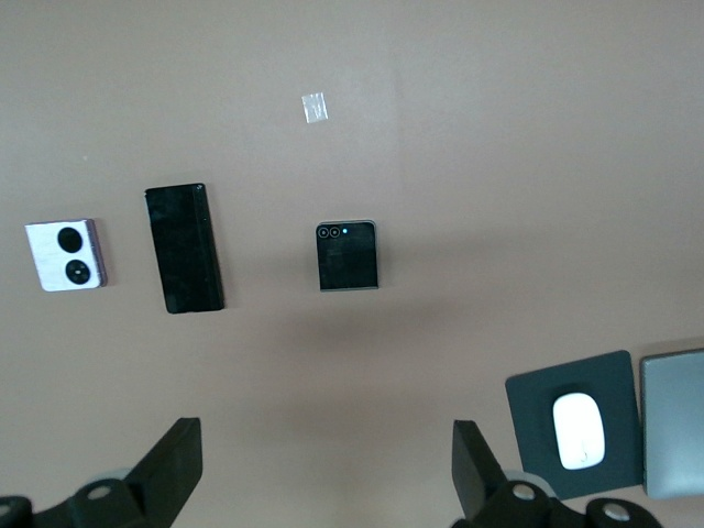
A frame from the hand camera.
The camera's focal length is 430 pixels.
wrist cam up-down from the tool axis to the small black phone located at [179, 213] = 97 mm up
axial distance tip to the small black phone located at [179, 213] = 353 mm
the small black phone located at [179, 213] left/right from fingers = 200 mm to the left
